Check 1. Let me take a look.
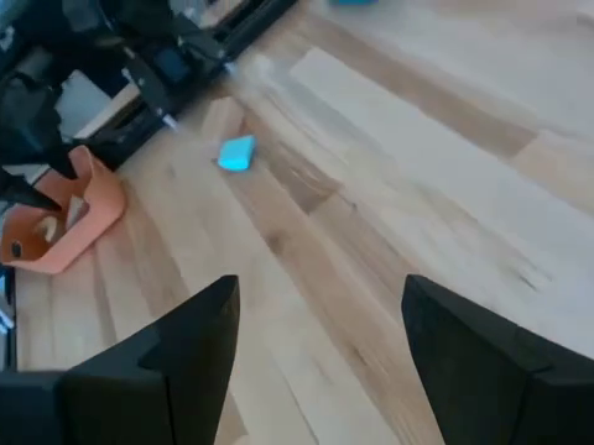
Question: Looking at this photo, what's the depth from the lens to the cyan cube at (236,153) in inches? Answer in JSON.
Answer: {"value_in": 16.3}

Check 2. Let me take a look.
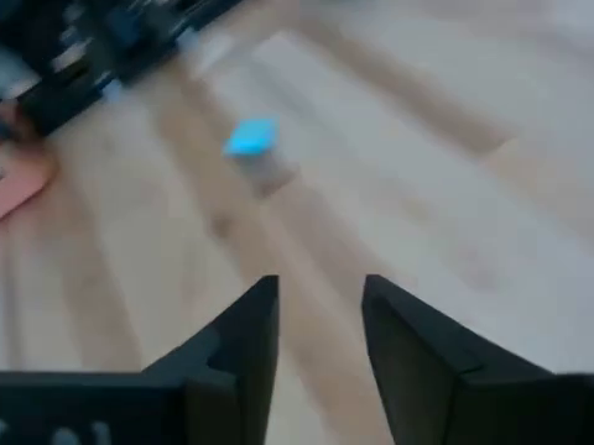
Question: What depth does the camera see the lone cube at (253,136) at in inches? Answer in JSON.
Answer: {"value_in": 14.0}

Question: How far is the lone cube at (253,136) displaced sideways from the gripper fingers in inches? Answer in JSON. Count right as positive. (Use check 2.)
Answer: {"right_in": -1.6}

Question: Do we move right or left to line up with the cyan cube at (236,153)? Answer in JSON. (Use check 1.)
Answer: {"value": "left"}

